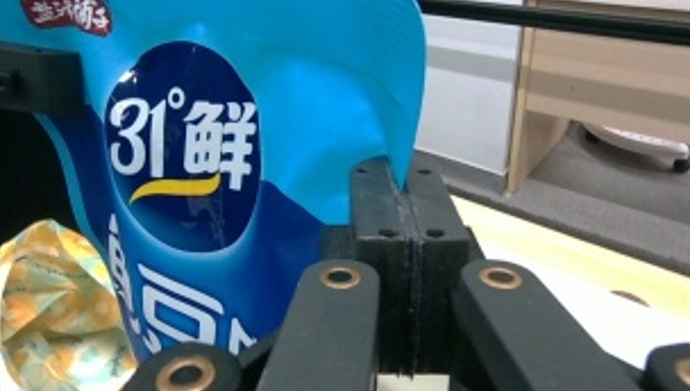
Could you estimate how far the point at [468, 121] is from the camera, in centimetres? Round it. 168 cm.
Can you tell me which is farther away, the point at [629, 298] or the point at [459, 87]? The point at [459, 87].
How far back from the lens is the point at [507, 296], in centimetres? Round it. 7 cm.
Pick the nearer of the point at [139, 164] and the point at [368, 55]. The point at [368, 55].
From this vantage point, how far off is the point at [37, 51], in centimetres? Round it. 17 cm.
